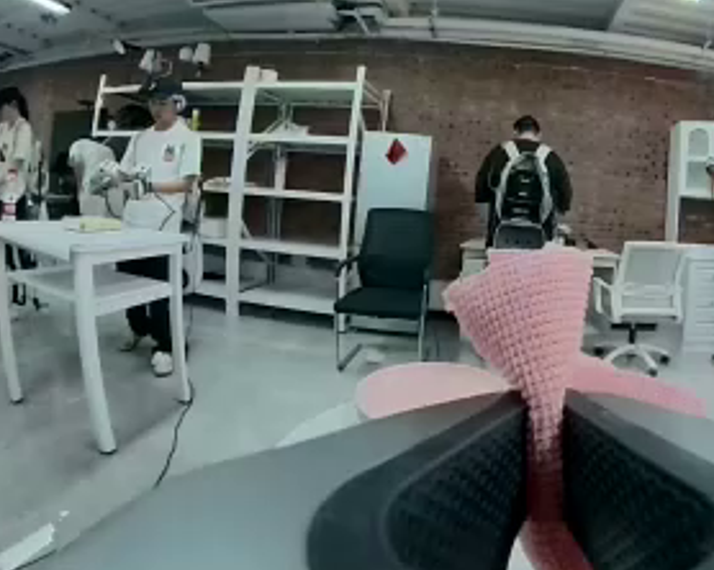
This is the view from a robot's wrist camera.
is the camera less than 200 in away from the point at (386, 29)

yes

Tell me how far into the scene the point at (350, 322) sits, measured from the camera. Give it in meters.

approx. 3.048 m

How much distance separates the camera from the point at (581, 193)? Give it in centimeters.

approx. 269.4 cm

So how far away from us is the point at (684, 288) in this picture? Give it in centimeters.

approx. 203.3 cm

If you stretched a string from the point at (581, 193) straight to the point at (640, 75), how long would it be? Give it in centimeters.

approx. 120.8 cm

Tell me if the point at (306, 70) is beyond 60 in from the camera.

yes

